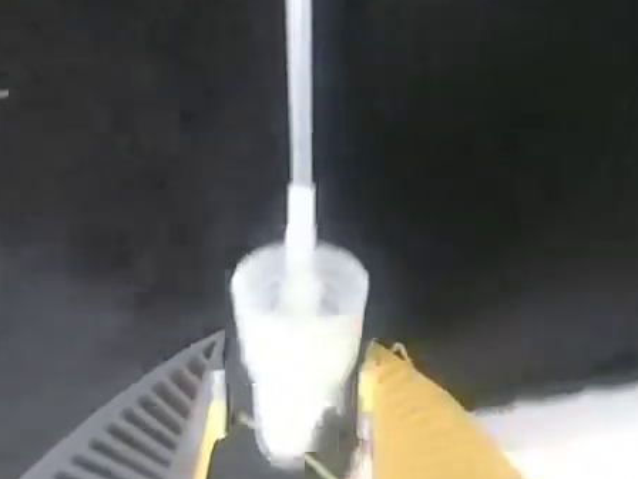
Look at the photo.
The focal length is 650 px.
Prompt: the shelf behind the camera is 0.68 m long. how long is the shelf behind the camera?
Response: 0.68 m

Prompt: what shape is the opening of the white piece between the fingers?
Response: round, like a ring

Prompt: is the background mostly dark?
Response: yes, most of the background is black or dark grey.

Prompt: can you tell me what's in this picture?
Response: a gripper with one grey ribbed finger and one yellow-orange finger is around a white, cup-like plastic piece with a thin pale tube sticking up from it, against a dark background.

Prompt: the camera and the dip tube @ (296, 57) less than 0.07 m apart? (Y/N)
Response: N

